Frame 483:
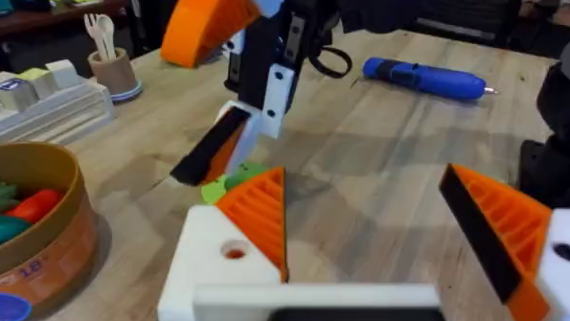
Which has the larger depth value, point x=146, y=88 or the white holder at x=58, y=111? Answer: point x=146, y=88
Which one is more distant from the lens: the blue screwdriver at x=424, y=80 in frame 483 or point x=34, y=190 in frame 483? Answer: blue screwdriver at x=424, y=80 in frame 483
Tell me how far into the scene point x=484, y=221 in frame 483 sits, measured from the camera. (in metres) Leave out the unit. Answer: 0.137
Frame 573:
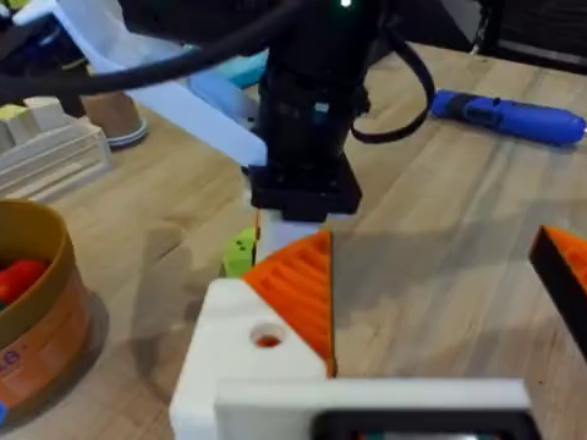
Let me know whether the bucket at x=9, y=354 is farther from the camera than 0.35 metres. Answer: Nope.
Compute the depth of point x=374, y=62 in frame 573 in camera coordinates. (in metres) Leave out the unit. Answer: 0.822
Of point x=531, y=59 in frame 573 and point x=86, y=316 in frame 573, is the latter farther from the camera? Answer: Nope.
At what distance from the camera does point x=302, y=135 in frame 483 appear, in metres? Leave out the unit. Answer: 0.511
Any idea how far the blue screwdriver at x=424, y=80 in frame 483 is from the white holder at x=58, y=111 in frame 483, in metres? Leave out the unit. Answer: 0.570
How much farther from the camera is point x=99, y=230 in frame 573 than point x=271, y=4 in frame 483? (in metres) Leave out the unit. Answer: 0.239
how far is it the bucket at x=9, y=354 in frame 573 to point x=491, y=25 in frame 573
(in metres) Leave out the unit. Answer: 1.837
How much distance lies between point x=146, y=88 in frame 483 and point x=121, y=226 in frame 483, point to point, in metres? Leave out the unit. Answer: 0.318
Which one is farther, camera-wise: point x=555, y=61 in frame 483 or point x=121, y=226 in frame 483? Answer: point x=555, y=61 in frame 483
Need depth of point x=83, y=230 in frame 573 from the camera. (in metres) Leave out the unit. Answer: 0.461
